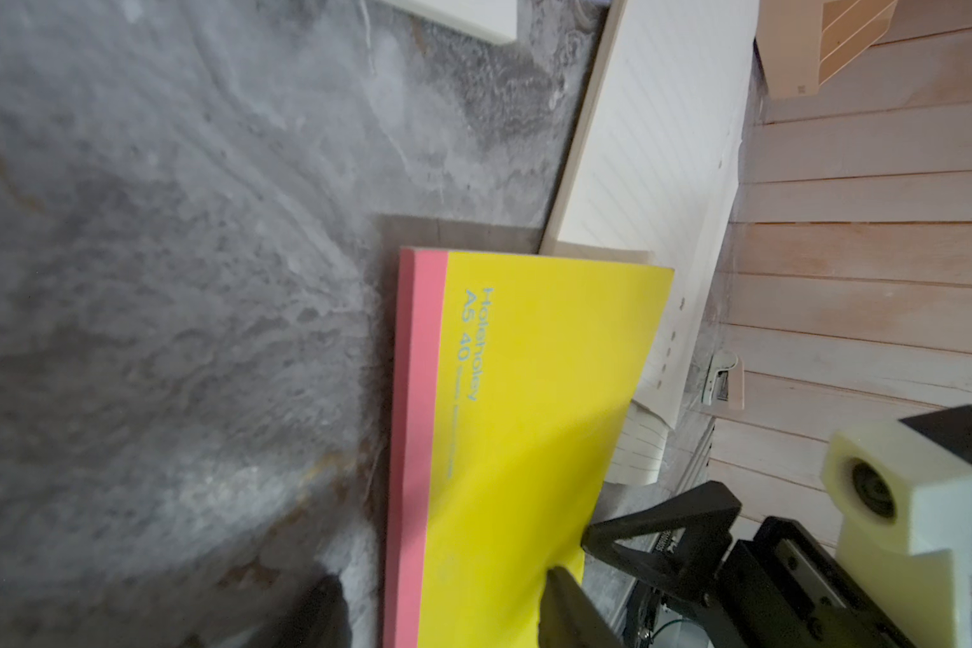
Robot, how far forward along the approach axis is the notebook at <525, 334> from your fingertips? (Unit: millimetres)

50 mm

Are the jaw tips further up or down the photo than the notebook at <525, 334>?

down

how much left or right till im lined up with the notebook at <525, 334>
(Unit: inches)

1 in to the right

